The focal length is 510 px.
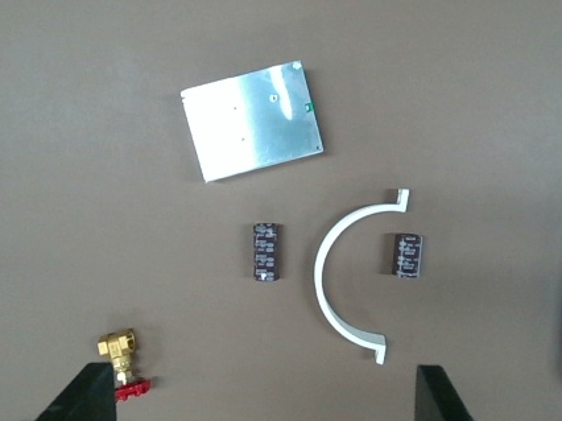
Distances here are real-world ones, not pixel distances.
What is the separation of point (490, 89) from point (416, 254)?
20.5 cm

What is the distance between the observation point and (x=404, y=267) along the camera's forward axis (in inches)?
22.08

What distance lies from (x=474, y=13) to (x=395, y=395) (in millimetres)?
449

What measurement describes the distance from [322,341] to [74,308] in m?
0.291

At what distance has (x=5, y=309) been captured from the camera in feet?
1.972

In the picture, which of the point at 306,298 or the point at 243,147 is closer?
the point at 243,147

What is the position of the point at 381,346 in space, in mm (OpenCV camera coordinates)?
(114, 153, 576)

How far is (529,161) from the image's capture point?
22.61 inches

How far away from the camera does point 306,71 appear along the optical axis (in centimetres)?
56.7

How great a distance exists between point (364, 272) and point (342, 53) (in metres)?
0.250

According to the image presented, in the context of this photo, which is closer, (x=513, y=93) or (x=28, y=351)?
(x=513, y=93)

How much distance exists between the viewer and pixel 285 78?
0.532 metres

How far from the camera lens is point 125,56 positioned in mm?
568

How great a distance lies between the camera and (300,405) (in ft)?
2.002

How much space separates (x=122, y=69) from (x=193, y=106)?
10.3cm

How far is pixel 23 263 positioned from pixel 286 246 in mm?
304

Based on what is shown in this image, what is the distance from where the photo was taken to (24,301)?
0.600 metres

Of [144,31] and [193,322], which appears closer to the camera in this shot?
[144,31]

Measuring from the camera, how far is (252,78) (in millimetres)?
533

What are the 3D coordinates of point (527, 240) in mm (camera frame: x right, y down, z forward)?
(286, 35, 584)

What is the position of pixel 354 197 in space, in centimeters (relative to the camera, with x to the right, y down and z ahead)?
(8.4, -1.5, 58.3)
